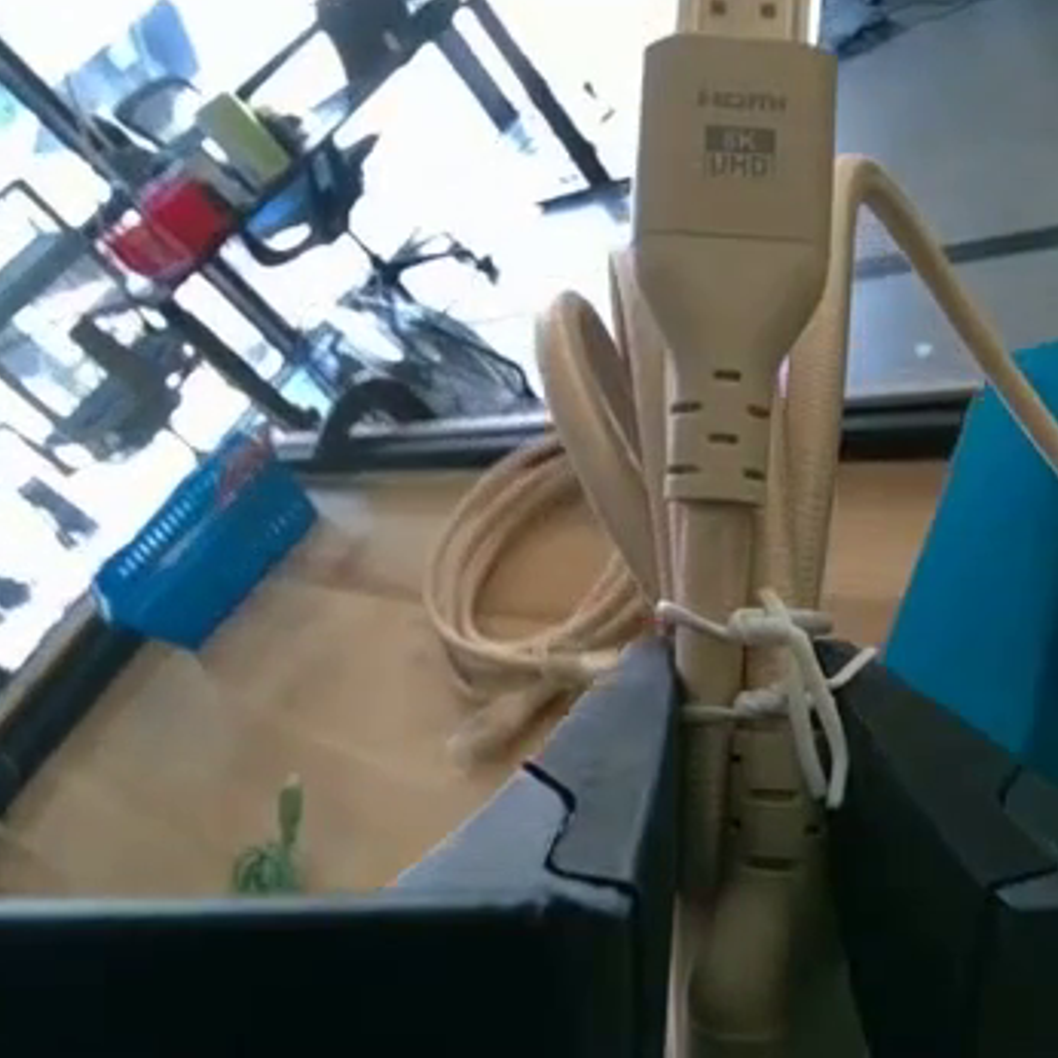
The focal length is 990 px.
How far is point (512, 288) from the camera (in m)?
3.275
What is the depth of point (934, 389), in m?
0.390
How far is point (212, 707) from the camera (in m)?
0.601
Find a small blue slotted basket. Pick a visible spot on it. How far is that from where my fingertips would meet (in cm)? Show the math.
Where the fingertips would meet: at (759, 680), depth: about 10.9 cm
Small blue slotted basket: at (230, 521), depth: about 66.3 cm
Forward = object depth - fingertip depth = 66.3 - 10.9 = 55.4 cm
Right of the fingertips: about -30.0 cm
Down from the fingertips: about -1.2 cm
Straight-line distance = sqrt(forward^2 + right^2 + down^2) = sqrt(55.4^2 + (-30.0)^2 + (-1.2)^2) = 63.0 cm
